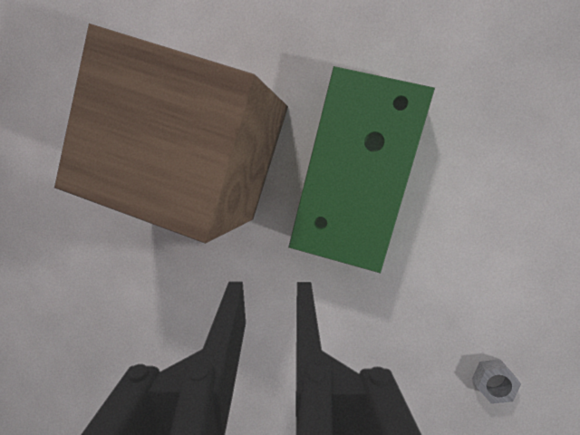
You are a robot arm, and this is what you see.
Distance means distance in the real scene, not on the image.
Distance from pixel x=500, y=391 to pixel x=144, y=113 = 8 inches
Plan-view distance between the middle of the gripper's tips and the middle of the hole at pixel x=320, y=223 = 1 inch
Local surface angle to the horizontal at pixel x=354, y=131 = 0°
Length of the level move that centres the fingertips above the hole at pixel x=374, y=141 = 3 inches
